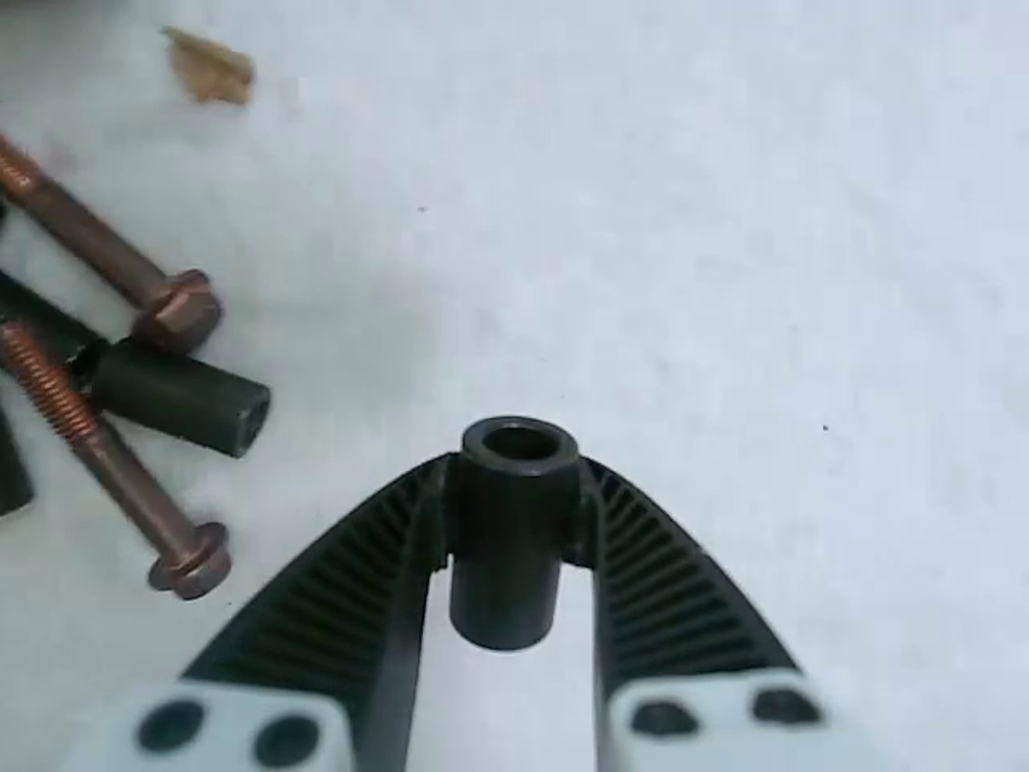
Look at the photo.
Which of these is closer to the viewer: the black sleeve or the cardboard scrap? the black sleeve
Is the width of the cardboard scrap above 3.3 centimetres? no
